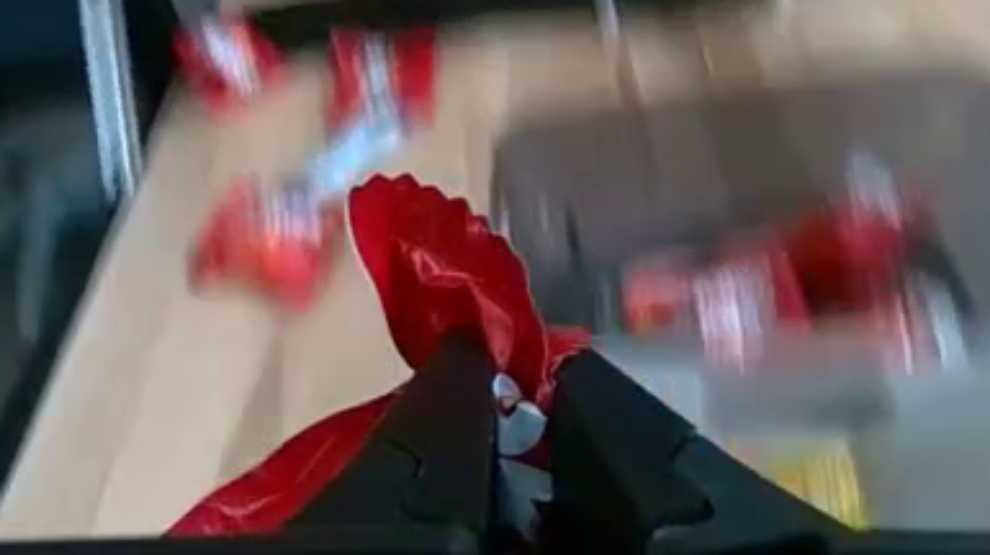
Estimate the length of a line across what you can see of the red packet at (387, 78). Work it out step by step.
Physical size ≈ 6.7 cm
Edge pixels: (333, 78), (433, 78)
Size in pixels = 433 - 333 = 100 px
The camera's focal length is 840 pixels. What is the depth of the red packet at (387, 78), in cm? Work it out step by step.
Distance = focal length · physical size / size in pixels = 840 · 6.7 / 100 = 56.3 cm
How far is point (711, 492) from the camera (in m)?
0.063
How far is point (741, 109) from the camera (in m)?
0.358
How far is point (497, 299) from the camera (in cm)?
10.4
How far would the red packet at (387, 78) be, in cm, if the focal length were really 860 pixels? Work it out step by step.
Distance = focal length · physical size / size in pixels = 860 · 6.7 / 100 = 57.6 cm
